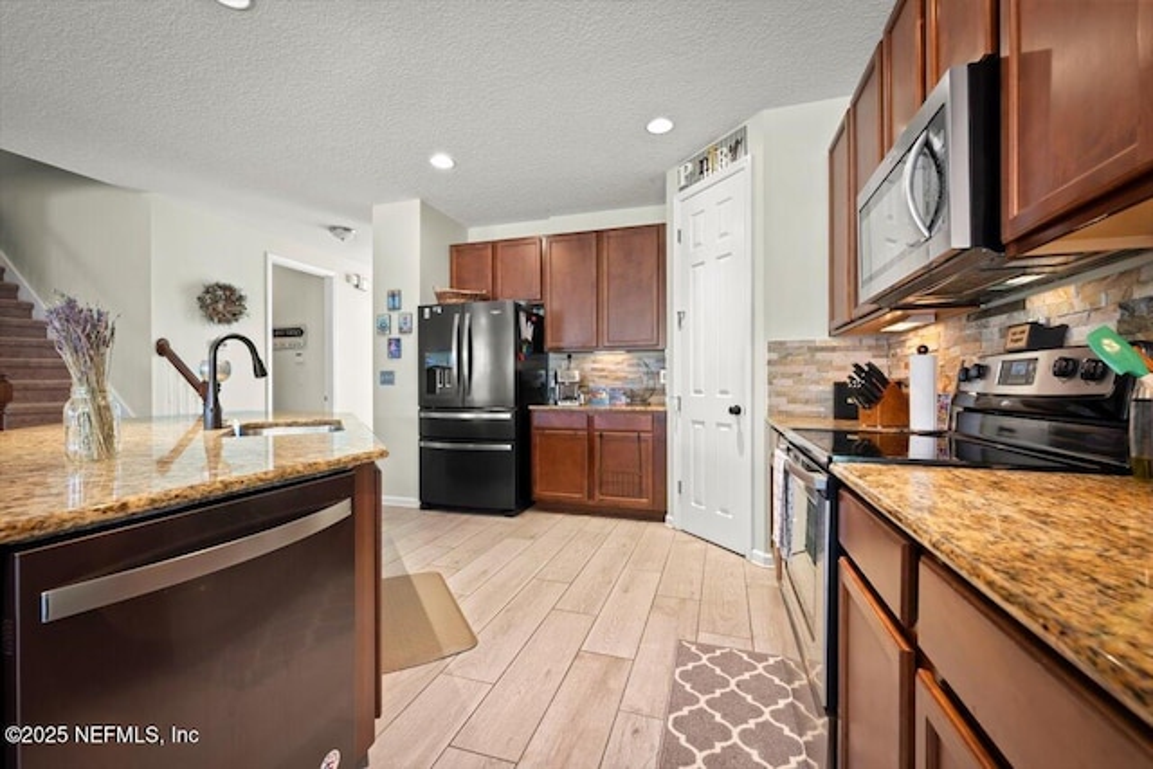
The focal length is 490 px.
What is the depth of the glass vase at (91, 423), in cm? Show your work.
Edge pixels: (84, 385), (84, 462)
Real size ≈ 16.5 cm
Apparent size = 462 - 385 = 77 px
Distance = focal length * real size / apparent size = 490 * 16.5 / 77 = 105.0 cm
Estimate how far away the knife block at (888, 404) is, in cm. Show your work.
Edge pixels: (858, 410), (908, 410)
Real size ≈ 22.8 cm
Apparent size = 908 - 858 = 50 px
Distance = focal length * real size / apparent size = 490 * 22.8 / 50 = 223.4 cm
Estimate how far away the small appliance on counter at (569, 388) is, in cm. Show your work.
Edge pixels: (569, 367), (569, 405)
Real size ≈ 33.9 cm
Apparent size = 405 - 367 = 38 px
Distance = focal length * real size / apparent size = 490 * 33.9 / 38 = 437.1 cm
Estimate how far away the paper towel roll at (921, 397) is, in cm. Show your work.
Edge pixels: (922, 352), (922, 431)
Real size ≈ 30.0 cm
Apparent size = 431 - 352 = 79 px
Distance = focal length * real size / apparent size = 490 * 30.0 / 79 = 186.1 cm
